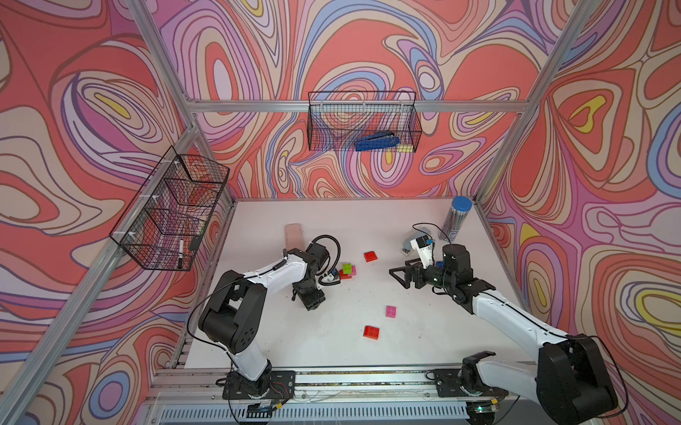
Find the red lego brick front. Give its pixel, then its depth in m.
(372, 332), 0.831 m
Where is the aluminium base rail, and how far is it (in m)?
(362, 395), 0.742 m
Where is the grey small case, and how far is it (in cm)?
(404, 251), 102.9 cm
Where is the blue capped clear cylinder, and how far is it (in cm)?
(461, 205), 92.9 cm
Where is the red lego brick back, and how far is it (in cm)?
(370, 256), 100.4 cm
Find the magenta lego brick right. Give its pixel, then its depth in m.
(391, 311), 0.874 m
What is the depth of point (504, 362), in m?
0.590
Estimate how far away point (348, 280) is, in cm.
95.4
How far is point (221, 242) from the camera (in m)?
1.104
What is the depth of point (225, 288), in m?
0.483
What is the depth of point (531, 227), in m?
0.916
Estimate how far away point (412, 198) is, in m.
1.264
